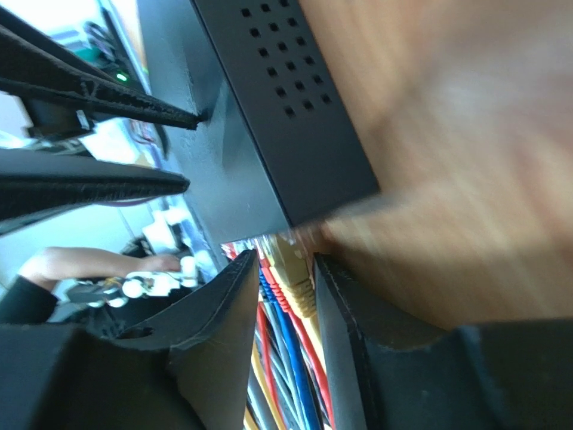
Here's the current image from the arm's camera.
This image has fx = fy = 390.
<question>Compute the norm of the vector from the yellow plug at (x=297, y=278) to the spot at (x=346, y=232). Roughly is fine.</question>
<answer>3 cm</answer>
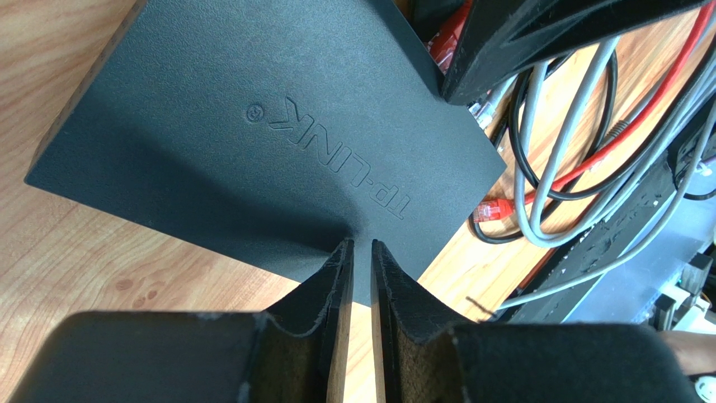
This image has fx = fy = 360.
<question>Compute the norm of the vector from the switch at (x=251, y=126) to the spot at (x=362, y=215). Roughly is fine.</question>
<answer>6 cm</answer>
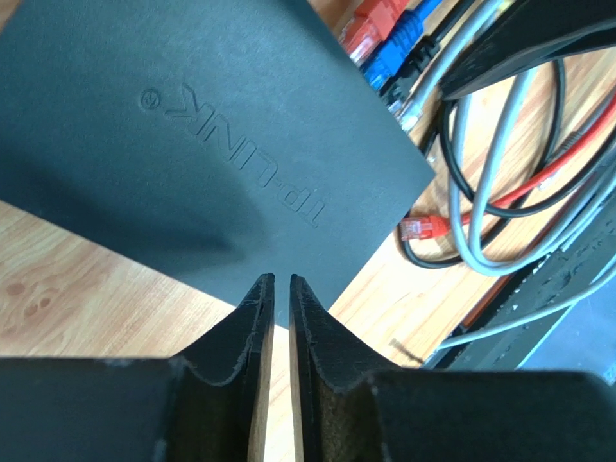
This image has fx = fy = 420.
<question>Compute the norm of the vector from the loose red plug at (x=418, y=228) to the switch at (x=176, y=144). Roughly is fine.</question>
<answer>15 cm</answer>
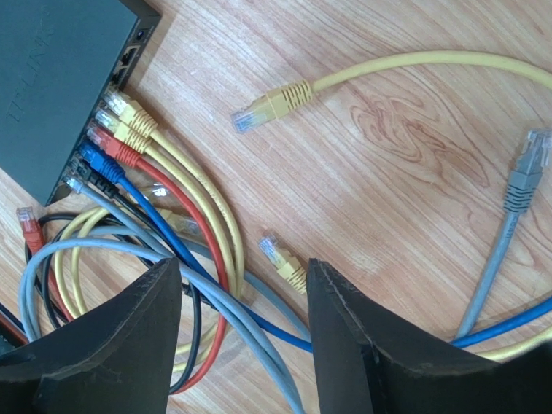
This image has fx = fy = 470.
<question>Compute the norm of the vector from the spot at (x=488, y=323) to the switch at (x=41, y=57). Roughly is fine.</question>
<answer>32 cm</answer>
